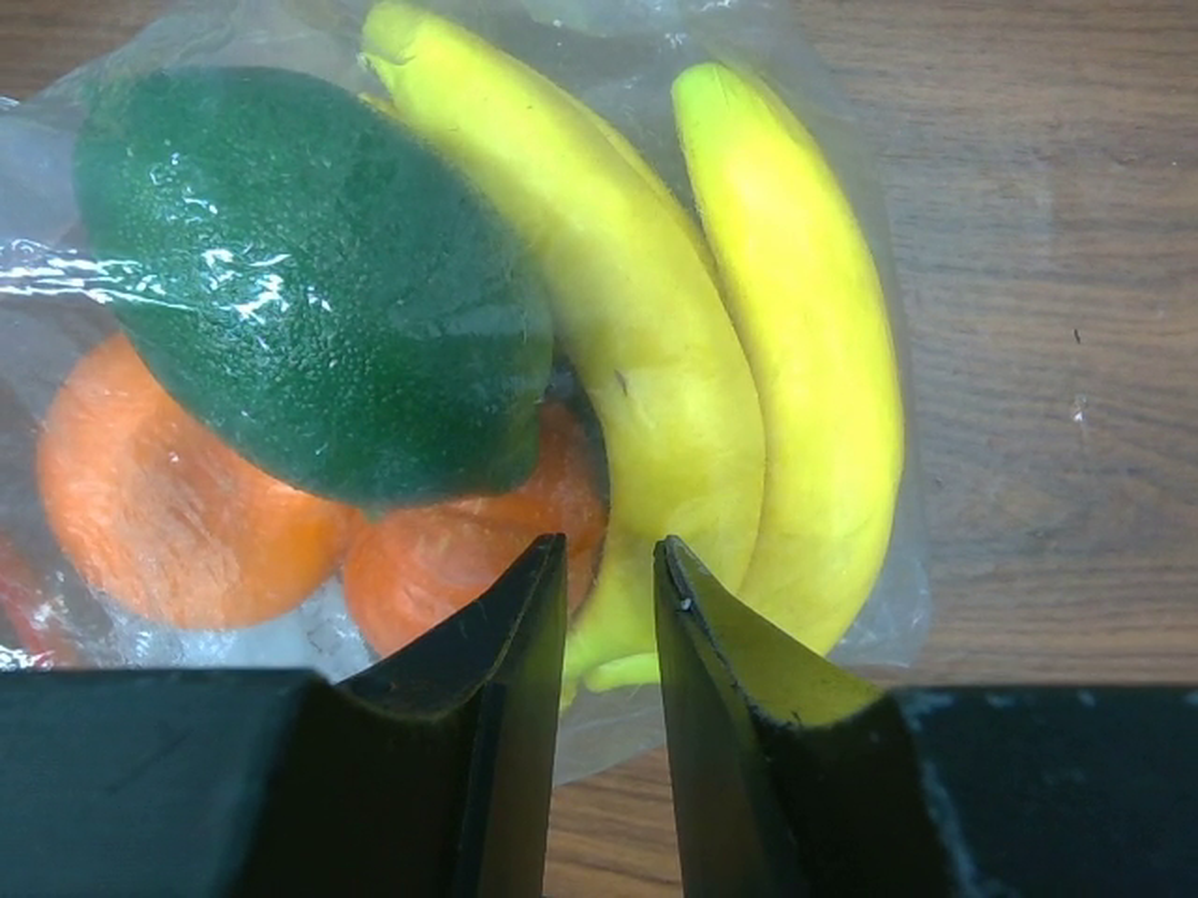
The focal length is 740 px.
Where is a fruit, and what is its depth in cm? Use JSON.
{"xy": [319, 289], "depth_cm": 10.3}
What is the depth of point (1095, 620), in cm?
22.1
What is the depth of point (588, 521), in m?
0.154
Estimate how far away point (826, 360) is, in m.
0.152
